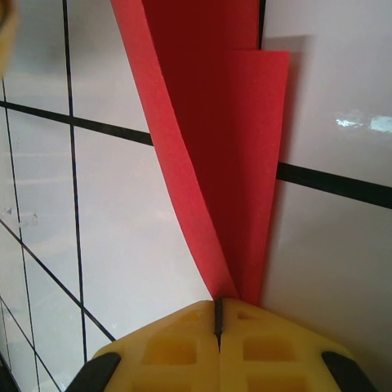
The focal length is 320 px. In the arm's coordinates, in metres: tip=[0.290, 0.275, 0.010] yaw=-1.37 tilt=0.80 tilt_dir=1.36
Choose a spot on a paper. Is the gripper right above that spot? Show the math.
Paper: pixel (213, 139)
Where the gripper would land: (228, 313)
Offset right in the picture ~ 0.003 m
Offset up in the picture ~ 0.050 m
Picture right, in the arm's axes = (cos(yaw), sin(yaw)) = (cos(-1.37), sin(-1.37)) = (0.199, -0.980)
Picture up, in the arm's axes = (-sin(yaw), cos(yaw)) = (0.980, 0.199)
Move = offset right * picture right + offset up * picture up = 0.003 * (0.199, -0.980) + 0.050 * (0.980, 0.199) = (0.050, 0.007) m
Goal = tip + move = (0.290, 0.275) + (0.050, 0.007) = (0.340, 0.282) m
Distance to move = sqrt(0.050**2 + 0.007**2) = 0.050 m
Lined up (within 0.02 m)? 0.050 >= 0.02, so no
